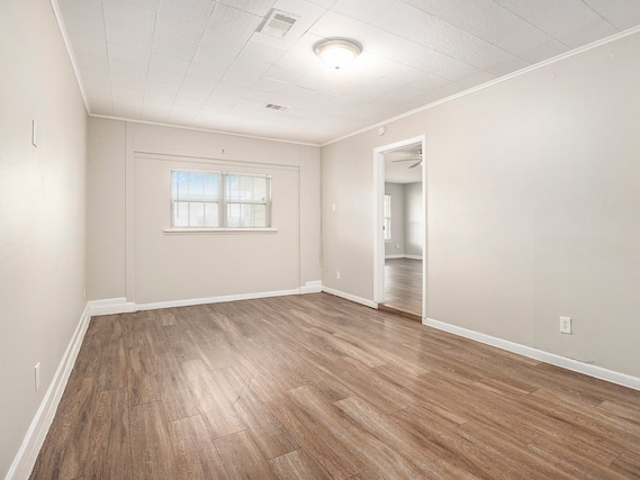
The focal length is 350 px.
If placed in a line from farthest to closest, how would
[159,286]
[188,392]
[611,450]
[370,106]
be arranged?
[159,286] > [370,106] > [188,392] > [611,450]

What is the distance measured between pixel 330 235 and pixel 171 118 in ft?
9.52

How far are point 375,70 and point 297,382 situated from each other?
2706 millimetres

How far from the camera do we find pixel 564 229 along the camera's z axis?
2.81 meters

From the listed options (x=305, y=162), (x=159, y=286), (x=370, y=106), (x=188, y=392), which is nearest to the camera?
(x=188, y=392)

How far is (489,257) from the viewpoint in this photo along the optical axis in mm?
3393

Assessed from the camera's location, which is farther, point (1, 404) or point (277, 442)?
point (277, 442)

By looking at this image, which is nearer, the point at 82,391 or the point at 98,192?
the point at 82,391

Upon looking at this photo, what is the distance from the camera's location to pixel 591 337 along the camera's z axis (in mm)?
2652

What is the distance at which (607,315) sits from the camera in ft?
8.41

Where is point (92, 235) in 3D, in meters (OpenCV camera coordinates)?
(-2.87, -0.06, 4.60)

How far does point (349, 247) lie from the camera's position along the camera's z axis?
5505 millimetres

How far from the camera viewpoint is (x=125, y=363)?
3034mm

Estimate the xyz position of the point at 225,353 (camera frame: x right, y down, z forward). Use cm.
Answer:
(-85, 103, 324)

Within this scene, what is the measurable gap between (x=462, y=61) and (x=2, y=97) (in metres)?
3.01

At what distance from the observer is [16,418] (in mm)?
1583

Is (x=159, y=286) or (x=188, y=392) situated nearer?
(x=188, y=392)

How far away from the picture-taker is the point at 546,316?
2.94m

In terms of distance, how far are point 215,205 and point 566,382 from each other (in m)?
4.80

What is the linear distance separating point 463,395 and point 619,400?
1002 millimetres

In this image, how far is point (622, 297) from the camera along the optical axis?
2.49 meters

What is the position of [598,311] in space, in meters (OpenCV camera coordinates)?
(2.14, 0.55, 2.61)

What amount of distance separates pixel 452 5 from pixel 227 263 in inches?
173
